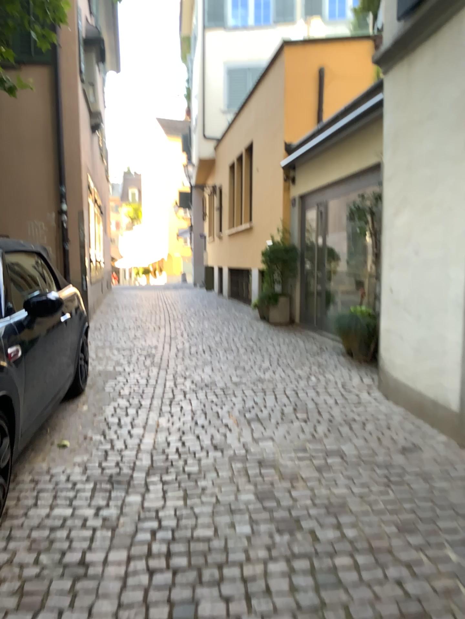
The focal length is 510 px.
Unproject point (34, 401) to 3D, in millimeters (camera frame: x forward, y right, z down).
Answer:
(3207, -1235, 618)

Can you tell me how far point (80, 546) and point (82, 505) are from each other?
15.2 inches

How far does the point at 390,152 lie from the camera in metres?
4.35

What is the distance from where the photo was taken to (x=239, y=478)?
2.96m

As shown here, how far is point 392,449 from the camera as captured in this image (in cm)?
334

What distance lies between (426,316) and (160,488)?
2236mm

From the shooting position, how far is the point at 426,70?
368 cm

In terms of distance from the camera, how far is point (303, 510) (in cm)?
257

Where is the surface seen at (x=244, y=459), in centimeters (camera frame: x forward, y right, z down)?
(324, 8, 99)

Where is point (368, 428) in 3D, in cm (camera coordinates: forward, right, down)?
(376, 100, 92)

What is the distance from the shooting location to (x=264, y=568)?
2.12 meters

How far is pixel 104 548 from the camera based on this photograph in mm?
2277

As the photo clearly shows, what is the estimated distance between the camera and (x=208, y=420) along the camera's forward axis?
158 inches

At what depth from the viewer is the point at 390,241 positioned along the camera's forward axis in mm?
4395

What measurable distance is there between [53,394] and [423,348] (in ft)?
9.07

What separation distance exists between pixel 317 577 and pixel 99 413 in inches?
102

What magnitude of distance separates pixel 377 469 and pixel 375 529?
0.70 metres

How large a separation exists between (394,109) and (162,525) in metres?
3.58
